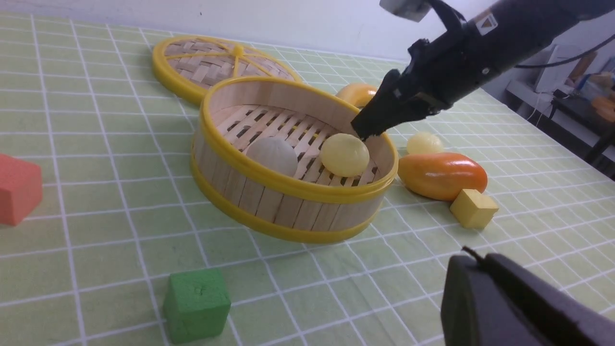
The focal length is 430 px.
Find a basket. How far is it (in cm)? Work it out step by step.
Location: (314, 207)
Edges: (199, 122), (381, 200)
Size in the image = √((381 - 199)² + (200 - 122)²) = 198 px
True size ≈ 19.0 cm
Distance = focal length × true size / size in the image = 430 × 19.0 / 198 = 41.3 cm
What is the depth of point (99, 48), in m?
0.589
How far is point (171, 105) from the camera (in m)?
0.530
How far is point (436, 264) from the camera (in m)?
0.449
